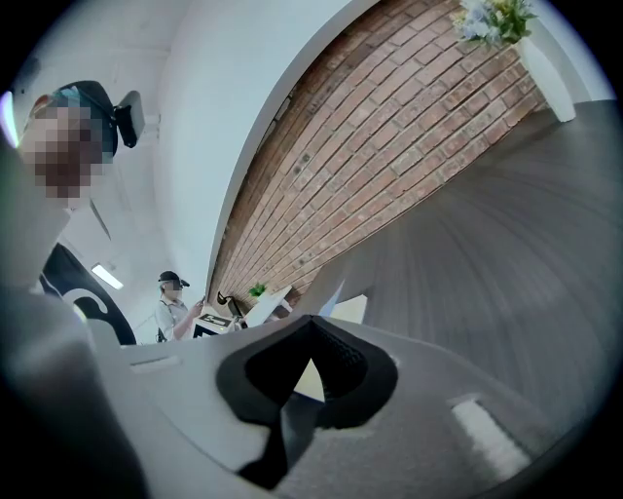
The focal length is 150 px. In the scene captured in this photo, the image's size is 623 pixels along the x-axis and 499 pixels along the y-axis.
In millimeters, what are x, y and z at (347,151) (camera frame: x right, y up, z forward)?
(133, 361, 499)

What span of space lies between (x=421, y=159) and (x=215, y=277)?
2416mm

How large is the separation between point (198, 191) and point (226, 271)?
3.236 ft

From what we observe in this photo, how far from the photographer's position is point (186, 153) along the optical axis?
2.471ft

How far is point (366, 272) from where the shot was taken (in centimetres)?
39.3

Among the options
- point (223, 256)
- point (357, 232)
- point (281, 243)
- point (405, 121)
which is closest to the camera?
point (405, 121)

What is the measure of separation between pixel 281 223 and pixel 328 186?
1.150ft

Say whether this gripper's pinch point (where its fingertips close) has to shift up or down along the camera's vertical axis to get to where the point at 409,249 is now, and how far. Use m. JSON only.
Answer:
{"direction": "up", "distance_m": 0.046}

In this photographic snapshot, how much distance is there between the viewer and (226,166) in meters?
0.64

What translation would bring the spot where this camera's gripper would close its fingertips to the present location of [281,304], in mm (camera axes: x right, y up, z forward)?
(-201, -350, 855)

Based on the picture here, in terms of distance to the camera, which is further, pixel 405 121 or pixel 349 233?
pixel 349 233

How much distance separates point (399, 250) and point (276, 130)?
70.3 cm

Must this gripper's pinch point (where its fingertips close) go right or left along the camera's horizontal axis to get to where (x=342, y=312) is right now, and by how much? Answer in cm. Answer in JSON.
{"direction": "right", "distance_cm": 7.4}

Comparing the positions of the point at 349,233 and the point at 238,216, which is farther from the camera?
the point at 238,216

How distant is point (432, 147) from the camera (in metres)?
0.36

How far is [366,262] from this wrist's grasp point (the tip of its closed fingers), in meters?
0.38

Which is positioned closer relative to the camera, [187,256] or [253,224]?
[253,224]

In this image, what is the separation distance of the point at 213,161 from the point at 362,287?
37.02 inches

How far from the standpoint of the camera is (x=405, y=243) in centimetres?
34.8

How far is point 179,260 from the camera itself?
7.123 ft

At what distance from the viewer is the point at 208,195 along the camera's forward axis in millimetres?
825

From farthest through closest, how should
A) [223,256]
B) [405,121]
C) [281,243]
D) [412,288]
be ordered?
[223,256]
[281,243]
[405,121]
[412,288]

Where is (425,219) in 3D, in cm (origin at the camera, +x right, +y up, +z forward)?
(31.6, 7.3, 34.7)

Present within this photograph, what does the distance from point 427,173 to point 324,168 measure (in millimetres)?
394

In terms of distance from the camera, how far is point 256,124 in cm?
47.4

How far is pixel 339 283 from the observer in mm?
471

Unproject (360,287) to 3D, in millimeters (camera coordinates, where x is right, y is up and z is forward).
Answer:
(122, -106, 352)
